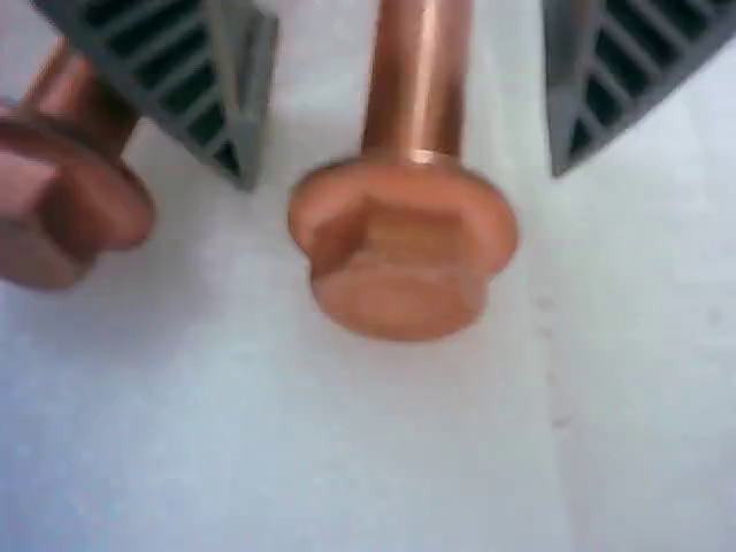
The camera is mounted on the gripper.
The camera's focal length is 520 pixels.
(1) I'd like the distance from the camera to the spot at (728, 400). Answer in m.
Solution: 0.134m
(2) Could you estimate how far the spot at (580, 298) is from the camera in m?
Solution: 0.132m
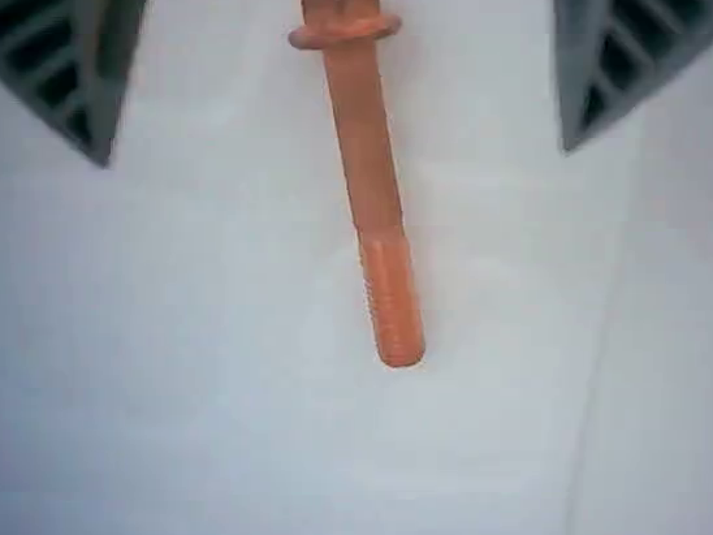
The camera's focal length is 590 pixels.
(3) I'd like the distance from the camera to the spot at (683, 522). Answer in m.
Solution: 0.227m
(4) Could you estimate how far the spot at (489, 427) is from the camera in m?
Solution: 0.231m
